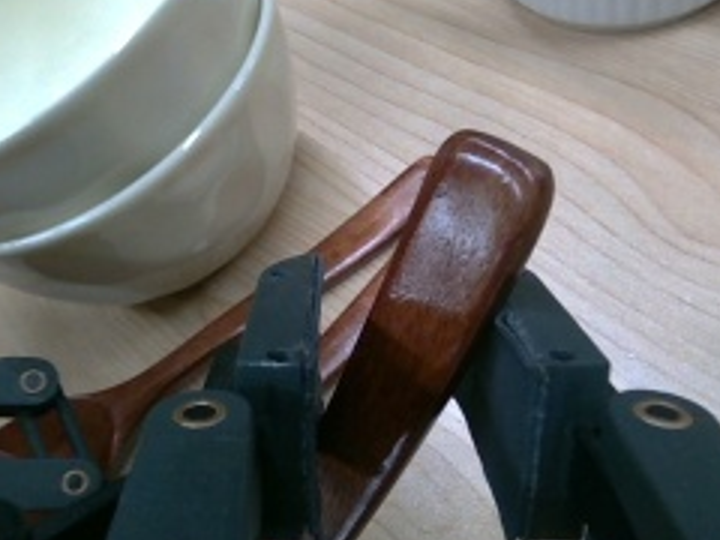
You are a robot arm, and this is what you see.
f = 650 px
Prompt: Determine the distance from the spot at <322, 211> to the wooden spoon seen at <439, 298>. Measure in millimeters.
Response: 126 millimeters

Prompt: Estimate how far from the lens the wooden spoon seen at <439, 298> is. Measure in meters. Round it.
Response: Approximately 0.08 meters.

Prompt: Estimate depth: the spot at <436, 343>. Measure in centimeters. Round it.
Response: That's 8 centimeters.

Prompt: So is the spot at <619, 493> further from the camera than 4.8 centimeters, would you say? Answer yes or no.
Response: yes

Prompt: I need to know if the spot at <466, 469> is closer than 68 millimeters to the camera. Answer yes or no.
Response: no

